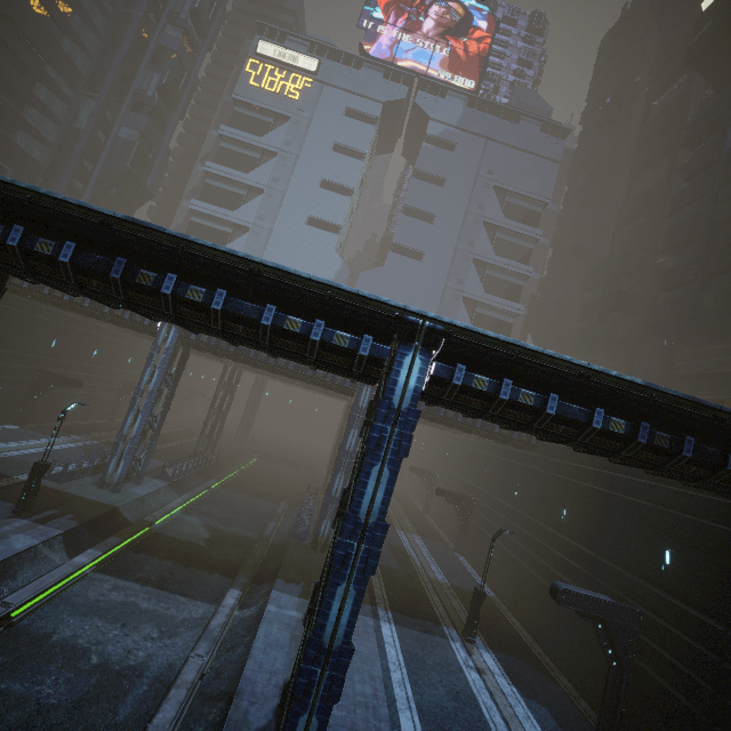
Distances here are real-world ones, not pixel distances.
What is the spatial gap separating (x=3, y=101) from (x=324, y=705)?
55432 mm

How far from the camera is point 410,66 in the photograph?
183 ft

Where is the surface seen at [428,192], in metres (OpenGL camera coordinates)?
(9.33, 25.46, -53.78)

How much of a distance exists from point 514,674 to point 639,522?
29.1ft

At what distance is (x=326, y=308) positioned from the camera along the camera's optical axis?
31.5 ft

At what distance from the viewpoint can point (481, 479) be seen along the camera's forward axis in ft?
109

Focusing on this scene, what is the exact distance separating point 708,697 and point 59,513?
2754 centimetres

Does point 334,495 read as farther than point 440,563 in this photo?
No

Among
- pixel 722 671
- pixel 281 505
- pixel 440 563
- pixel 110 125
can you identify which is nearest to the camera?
pixel 722 671

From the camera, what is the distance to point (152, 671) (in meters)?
12.3

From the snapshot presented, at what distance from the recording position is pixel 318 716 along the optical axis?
28.4 ft

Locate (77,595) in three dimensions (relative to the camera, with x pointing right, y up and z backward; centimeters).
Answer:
(-1162, -927, -1473)

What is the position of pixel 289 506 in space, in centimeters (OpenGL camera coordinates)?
(-712, -1323, -3428)

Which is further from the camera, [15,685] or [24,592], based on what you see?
[24,592]

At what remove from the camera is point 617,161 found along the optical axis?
5559cm

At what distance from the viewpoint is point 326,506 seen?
77.7 feet

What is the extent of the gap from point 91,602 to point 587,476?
24.0 metres

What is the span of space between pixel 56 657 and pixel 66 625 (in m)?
1.59

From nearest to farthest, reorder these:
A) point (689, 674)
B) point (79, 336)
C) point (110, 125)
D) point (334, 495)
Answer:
point (689, 674) → point (334, 495) → point (79, 336) → point (110, 125)

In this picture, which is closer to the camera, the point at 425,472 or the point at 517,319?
the point at 425,472

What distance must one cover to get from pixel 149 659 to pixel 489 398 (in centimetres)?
1465

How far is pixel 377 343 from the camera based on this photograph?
9.84m

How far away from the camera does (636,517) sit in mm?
16359
